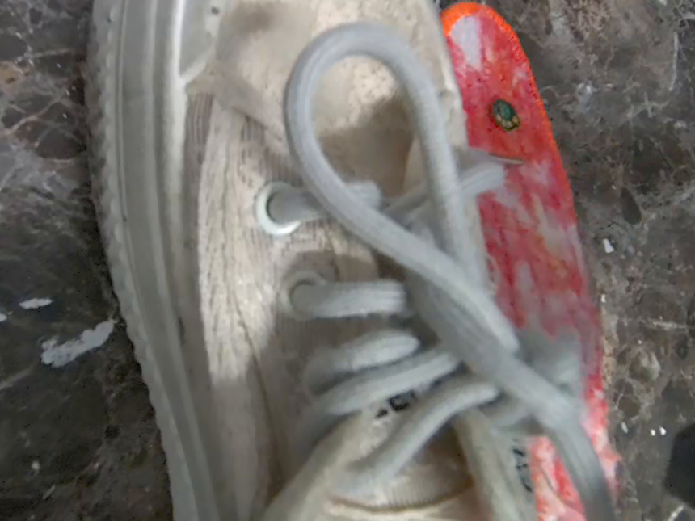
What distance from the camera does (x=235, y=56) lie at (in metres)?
0.105

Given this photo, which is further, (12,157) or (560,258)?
(560,258)

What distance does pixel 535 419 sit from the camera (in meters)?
0.098

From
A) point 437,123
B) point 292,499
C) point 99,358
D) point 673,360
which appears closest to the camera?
point 292,499

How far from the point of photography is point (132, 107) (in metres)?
0.099

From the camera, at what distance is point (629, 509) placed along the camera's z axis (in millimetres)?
249

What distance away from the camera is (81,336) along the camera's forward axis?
121 mm

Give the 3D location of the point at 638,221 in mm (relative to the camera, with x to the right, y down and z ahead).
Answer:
(135, -18, 295)

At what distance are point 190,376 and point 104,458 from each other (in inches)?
1.92

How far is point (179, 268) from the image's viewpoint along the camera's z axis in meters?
0.093

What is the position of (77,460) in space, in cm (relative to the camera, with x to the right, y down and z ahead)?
(-6.2, 4.3, 11.7)

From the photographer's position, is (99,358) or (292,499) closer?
(292,499)

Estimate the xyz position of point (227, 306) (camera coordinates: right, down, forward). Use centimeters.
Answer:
(-2.1, 0.7, 9.1)

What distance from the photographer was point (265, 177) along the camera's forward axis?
98mm

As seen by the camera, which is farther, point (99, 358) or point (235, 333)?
point (99, 358)

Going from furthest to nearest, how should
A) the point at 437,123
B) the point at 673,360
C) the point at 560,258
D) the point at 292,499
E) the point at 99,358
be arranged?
the point at 673,360
the point at 560,258
the point at 99,358
the point at 437,123
the point at 292,499

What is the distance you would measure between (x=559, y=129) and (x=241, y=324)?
0.707ft

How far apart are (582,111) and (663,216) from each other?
73 millimetres

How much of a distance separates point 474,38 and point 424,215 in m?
0.146

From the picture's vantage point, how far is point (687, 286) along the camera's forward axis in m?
0.312

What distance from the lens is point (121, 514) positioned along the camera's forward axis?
4.78 inches

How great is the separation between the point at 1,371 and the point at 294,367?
0.069 m
